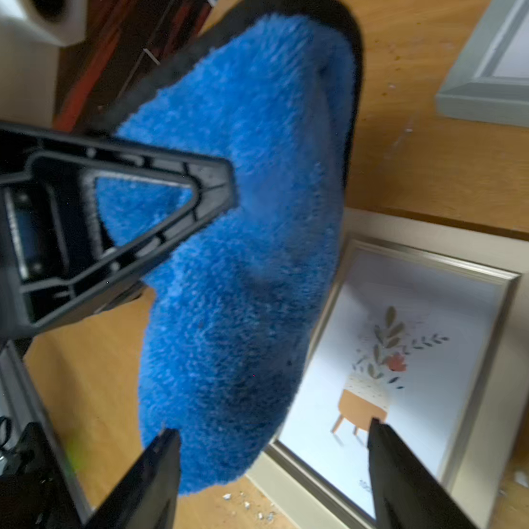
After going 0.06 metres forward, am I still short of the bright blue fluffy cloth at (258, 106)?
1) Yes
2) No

2

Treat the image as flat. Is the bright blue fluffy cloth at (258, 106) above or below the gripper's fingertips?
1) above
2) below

1

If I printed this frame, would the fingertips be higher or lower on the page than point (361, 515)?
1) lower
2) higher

2

